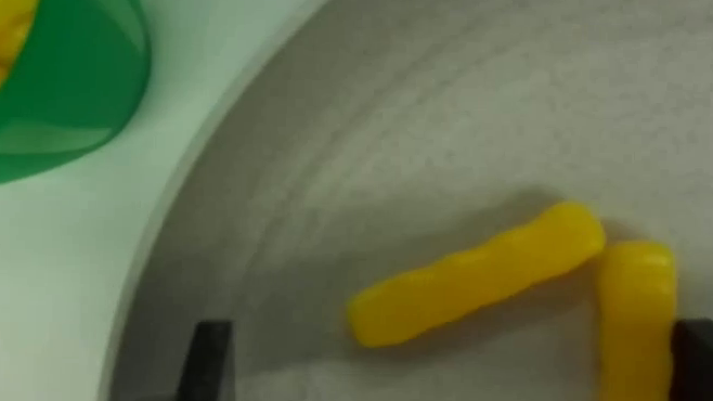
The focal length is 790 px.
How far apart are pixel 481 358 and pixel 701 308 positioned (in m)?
0.045

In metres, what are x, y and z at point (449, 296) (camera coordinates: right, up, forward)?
(0.019, -0.020, 0.165)

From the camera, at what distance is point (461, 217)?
17.3cm

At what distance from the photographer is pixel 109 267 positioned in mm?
187

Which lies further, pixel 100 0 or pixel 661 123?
pixel 661 123

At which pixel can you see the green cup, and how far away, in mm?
[81, 59], 127 mm

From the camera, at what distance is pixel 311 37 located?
0.184m

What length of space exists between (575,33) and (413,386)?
0.267ft

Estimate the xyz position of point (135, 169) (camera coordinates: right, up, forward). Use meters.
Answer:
(-0.053, 0.007, 0.187)

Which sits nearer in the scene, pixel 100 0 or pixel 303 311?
pixel 100 0

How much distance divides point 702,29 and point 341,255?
86 millimetres

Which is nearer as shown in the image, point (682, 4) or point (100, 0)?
point (100, 0)

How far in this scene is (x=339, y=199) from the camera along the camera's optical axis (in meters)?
0.172

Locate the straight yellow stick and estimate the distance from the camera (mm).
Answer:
(639,375), 162 mm

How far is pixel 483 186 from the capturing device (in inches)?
6.80

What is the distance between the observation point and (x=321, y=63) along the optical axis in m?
0.181

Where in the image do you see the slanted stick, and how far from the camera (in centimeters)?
(477, 276), 16.4 centimeters

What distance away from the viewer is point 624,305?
0.534 ft

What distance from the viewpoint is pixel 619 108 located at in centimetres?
17.1

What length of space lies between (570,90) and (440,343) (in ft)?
0.196
